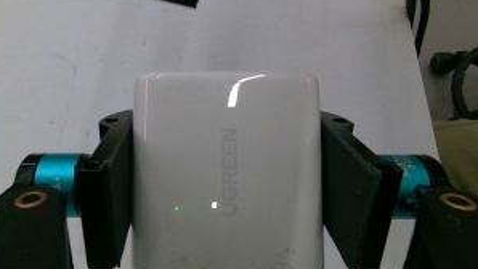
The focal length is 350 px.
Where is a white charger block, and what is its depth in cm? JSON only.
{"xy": [226, 224], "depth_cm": 9.3}
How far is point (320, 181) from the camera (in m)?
0.095
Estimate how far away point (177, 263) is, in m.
0.092
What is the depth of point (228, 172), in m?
0.094
